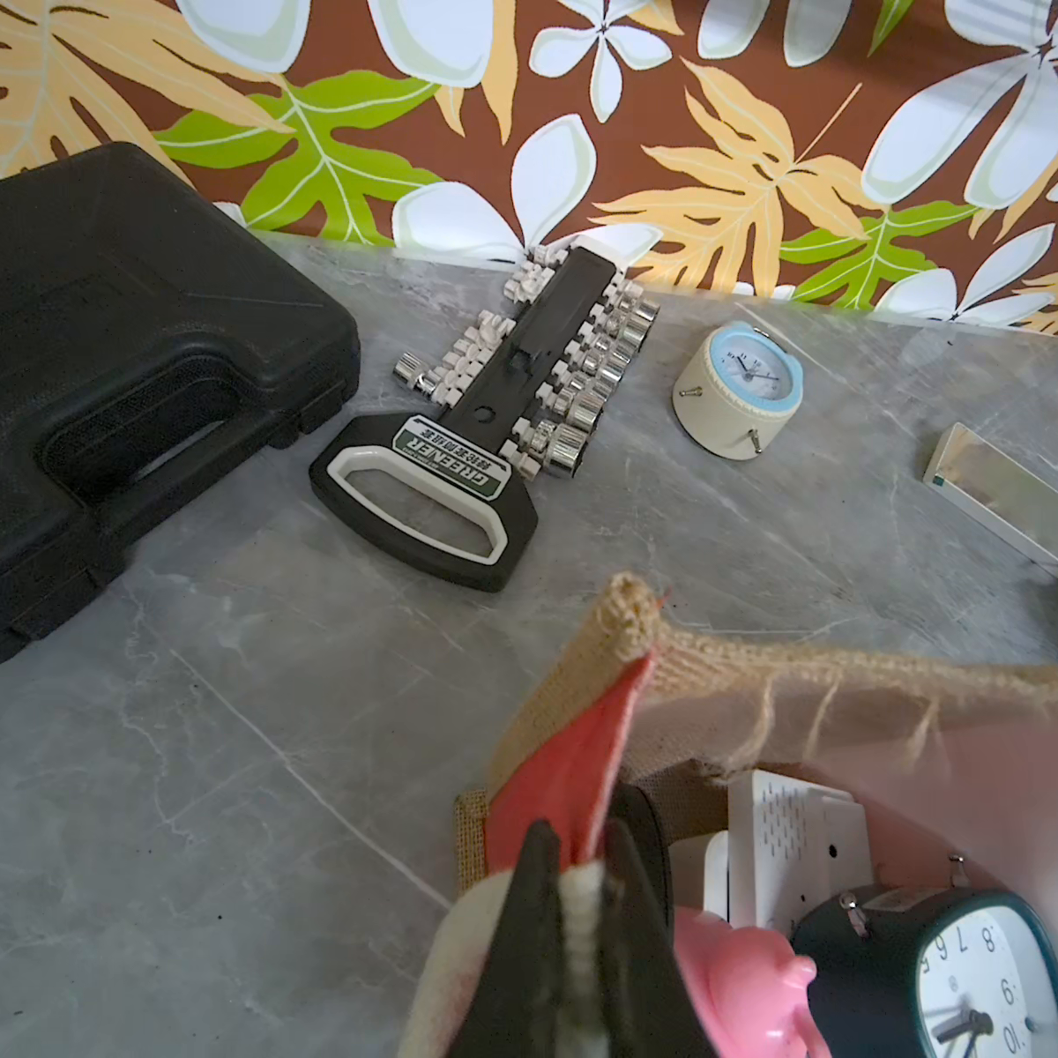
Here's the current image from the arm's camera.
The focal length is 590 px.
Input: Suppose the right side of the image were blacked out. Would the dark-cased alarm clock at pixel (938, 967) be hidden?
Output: yes
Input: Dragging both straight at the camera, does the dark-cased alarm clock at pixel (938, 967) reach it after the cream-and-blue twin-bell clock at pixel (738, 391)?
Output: no
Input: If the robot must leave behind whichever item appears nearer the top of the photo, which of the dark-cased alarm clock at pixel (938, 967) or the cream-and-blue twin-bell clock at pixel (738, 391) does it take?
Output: the dark-cased alarm clock
